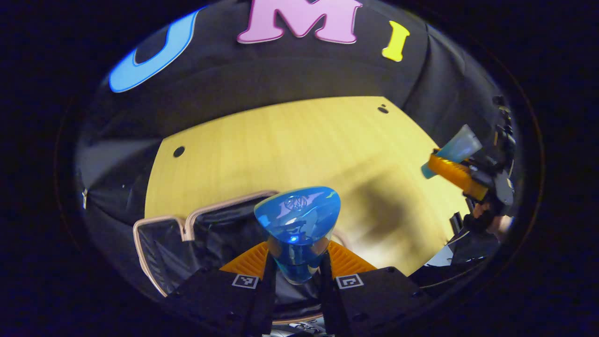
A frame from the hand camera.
depth to the spot at (x=233, y=91) (cm): 36.8
sensor-to-blue cap @ (x=297, y=216) distance (cm): 7.5
the counter @ (x=289, y=141) distance from viewpoint (cm): 43.2
larger camera distance the spot at (x=176, y=205) or the spot at (x=287, y=85): spot at (x=287, y=85)
less depth (the spot at (x=272, y=235) vs the spot at (x=353, y=140)): spot at (x=272, y=235)
spatial distance the blue cap @ (x=297, y=216) to the counter @ (x=289, y=141) (cm): 38.0
